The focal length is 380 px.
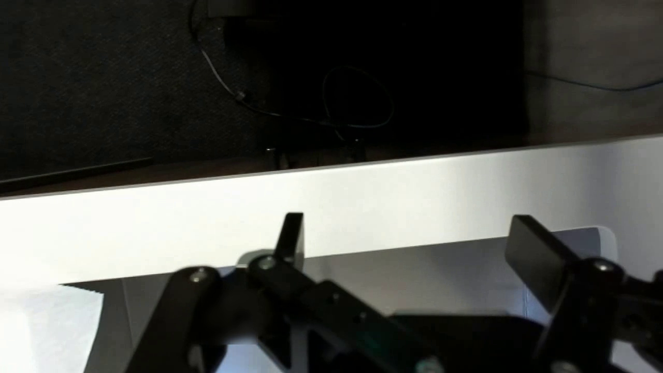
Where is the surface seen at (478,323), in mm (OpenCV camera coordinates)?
(36, 33, 93)

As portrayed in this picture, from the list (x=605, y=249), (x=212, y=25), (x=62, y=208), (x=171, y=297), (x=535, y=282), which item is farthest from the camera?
(x=212, y=25)

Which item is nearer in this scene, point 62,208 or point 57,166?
point 62,208

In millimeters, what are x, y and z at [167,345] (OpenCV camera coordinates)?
(-36, 34, 82)

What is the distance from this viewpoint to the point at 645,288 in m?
0.11

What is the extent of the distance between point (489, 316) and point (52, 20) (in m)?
1.39

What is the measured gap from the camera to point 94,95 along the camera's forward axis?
1116mm

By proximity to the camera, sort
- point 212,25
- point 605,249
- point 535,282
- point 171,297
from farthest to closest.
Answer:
point 212,25 → point 605,249 → point 535,282 → point 171,297

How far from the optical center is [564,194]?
36.0 centimetres

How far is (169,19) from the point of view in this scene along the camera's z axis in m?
1.09

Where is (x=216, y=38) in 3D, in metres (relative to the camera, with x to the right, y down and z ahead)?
(-0.341, -0.435, 1.105)

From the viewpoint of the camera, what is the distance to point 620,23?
44.95 inches

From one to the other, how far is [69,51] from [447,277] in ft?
3.92

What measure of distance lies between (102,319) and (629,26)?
58.55 inches

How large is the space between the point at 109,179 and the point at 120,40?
55.8 centimetres

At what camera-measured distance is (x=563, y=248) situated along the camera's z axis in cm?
12.8

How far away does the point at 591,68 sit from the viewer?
1.16 m

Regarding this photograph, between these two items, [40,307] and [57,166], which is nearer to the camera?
[40,307]

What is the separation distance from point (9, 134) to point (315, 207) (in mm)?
1228

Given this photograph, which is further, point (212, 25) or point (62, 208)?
point (212, 25)

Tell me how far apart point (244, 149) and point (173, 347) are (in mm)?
1105

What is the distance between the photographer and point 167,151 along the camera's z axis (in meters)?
1.15

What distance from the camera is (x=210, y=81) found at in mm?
1121
